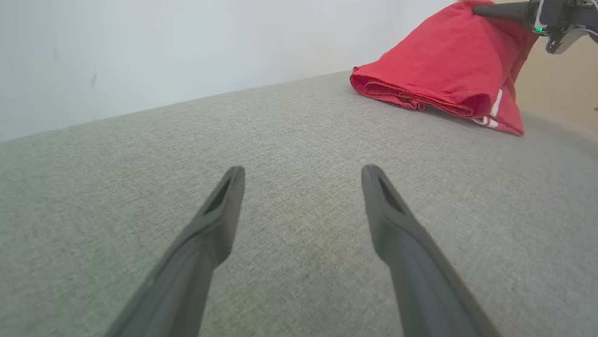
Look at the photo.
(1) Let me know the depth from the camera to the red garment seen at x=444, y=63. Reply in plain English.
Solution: The depth is 33.5 centimeters.
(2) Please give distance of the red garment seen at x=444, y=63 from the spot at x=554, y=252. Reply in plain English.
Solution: My estimate is 24.7 centimeters.
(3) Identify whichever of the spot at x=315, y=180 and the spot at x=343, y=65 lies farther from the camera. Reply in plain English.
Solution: The spot at x=343, y=65 is further away.
